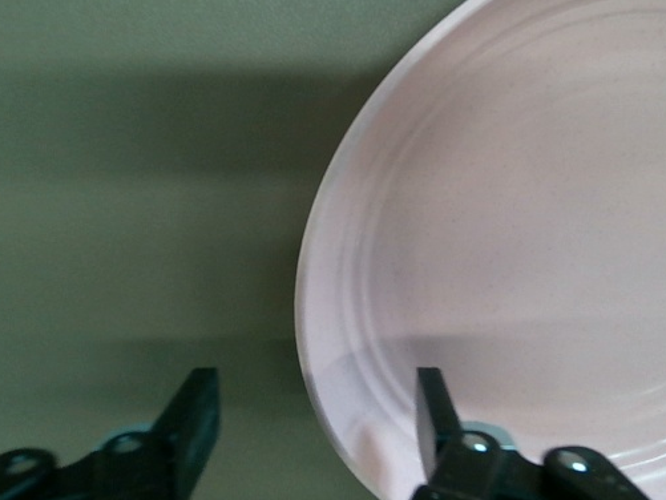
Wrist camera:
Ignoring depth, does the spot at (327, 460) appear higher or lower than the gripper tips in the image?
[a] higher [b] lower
[b]
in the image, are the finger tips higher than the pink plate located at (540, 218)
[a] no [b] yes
[a]
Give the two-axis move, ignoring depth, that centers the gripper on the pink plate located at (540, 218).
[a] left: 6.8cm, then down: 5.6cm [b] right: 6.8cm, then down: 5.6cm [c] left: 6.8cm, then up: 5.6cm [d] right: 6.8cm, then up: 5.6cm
[d]
